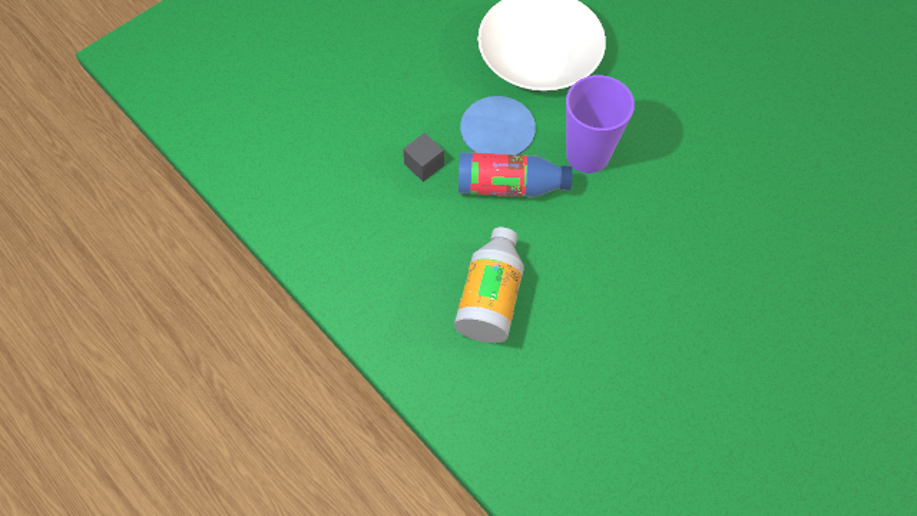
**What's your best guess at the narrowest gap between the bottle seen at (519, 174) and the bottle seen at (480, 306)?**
57 mm

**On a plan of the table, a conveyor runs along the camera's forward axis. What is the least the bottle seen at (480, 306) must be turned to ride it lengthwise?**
14°

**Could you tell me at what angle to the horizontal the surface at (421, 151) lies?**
0°

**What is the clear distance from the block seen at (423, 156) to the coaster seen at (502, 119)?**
41 mm

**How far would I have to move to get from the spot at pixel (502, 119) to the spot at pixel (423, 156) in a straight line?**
130 mm

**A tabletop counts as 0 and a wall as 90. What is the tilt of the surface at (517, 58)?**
0°

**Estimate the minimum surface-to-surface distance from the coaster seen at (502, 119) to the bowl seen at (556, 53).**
19 mm

